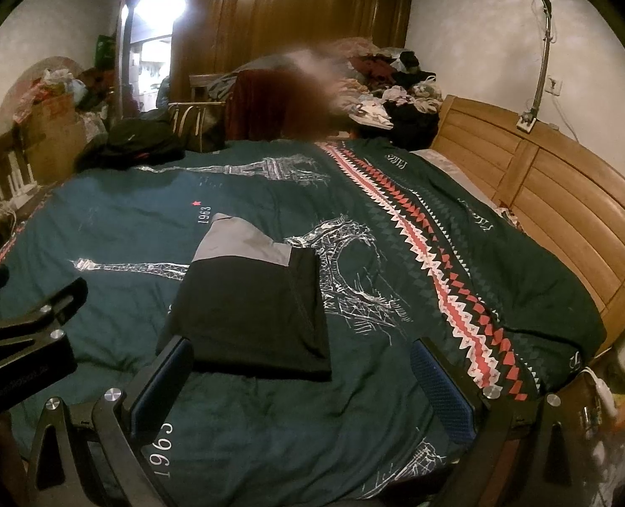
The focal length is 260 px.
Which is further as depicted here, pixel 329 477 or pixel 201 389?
pixel 201 389

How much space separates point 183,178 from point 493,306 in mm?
990

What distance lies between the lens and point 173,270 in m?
0.469

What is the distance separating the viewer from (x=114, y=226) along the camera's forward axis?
1.752 feet

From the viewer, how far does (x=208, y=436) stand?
0.807 ft

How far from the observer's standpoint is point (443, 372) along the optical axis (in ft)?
0.270

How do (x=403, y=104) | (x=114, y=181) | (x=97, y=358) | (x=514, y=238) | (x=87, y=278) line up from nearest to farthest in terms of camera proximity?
(x=97, y=358) → (x=87, y=278) → (x=514, y=238) → (x=114, y=181) → (x=403, y=104)

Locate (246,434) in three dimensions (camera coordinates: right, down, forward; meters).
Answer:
(-0.083, 0.229, 0.262)

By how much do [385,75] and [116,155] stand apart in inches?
62.38

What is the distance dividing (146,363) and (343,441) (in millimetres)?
306

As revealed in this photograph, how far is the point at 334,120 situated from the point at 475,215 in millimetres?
1154

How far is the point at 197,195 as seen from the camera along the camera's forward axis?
71.7 centimetres

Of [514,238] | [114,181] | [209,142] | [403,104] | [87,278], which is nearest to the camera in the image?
[87,278]

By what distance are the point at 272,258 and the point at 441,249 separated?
0.433 meters

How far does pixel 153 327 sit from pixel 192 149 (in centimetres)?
93.7

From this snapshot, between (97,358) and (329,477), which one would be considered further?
(97,358)

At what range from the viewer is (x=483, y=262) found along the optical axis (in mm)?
544

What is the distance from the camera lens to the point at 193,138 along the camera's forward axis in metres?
1.004

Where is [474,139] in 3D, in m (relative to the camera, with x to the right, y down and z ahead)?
(0.800, -0.572, 1.001)

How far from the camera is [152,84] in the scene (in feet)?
6.276

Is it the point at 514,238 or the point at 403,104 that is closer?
the point at 514,238

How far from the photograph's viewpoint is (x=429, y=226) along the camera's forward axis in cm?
66.6

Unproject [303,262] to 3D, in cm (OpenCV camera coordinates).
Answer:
(-1.8, 1.7, 51.3)
